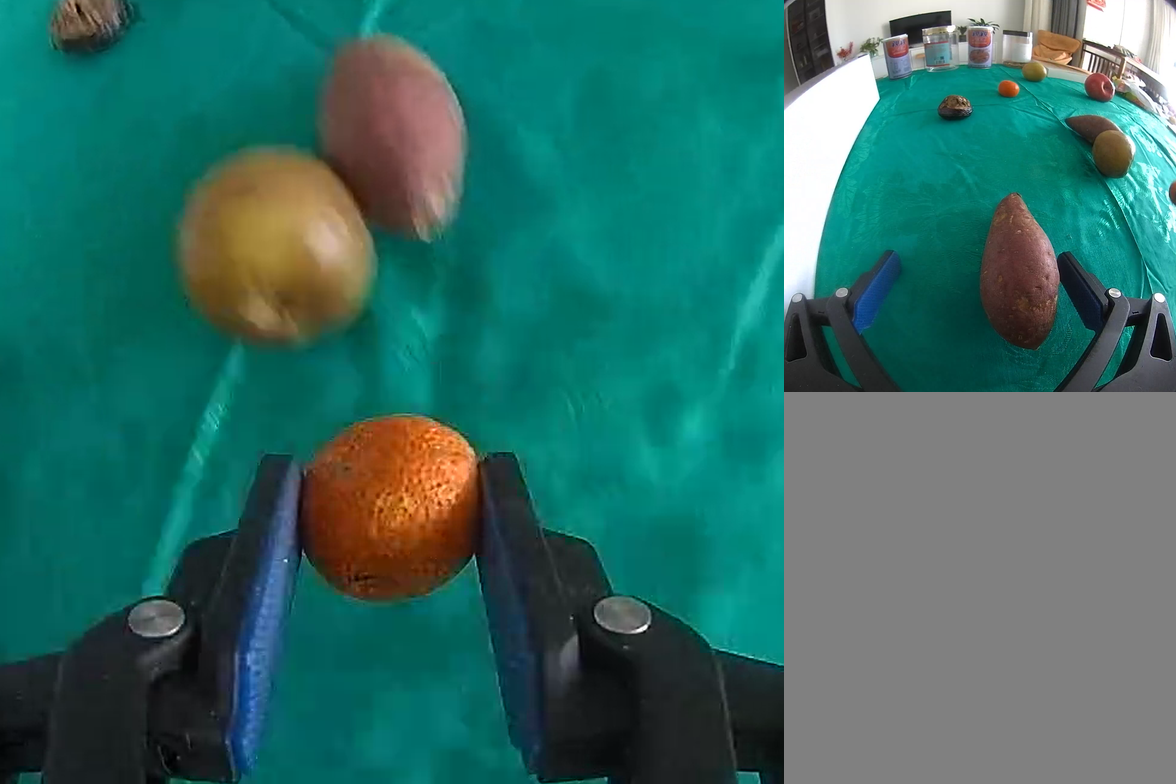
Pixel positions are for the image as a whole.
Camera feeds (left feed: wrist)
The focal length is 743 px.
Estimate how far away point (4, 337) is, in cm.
23.1
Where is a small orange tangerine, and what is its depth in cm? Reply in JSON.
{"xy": [392, 532], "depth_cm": 10.5}
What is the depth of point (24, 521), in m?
0.193
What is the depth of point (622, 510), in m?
0.150
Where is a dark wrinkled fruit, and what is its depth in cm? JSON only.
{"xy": [94, 15], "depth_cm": 28.7}
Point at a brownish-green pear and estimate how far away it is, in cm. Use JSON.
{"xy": [278, 249], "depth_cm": 16.3}
